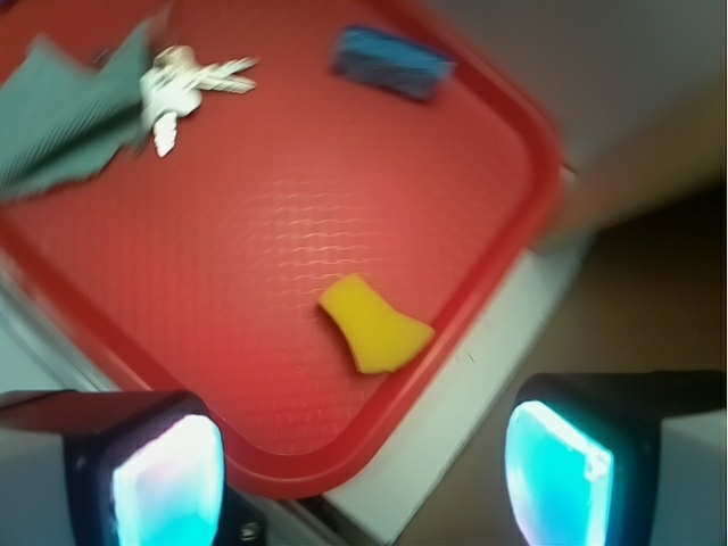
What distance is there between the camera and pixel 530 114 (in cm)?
27.8

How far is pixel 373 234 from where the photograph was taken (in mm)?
252

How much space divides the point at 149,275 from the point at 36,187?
9.2 centimetres

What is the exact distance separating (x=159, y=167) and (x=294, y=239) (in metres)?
0.096

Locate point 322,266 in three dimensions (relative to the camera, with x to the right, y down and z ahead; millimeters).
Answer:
(-15, -8, 243)

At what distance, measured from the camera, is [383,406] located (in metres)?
0.225

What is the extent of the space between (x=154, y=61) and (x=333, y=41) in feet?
0.422

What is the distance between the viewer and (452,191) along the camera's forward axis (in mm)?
269

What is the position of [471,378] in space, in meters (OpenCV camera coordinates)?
(0.084, 0.067, 0.250)

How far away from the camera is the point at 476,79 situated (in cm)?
28.0

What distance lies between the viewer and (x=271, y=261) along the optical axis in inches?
9.35

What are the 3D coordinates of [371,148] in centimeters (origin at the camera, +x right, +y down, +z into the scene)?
(1.8, -9.1, 26.3)

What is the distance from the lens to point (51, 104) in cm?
22.6

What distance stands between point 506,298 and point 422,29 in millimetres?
214

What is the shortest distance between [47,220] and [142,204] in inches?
2.32

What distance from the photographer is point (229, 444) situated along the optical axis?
211 millimetres

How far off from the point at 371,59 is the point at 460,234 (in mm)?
138

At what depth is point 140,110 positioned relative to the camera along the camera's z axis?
0.772 ft
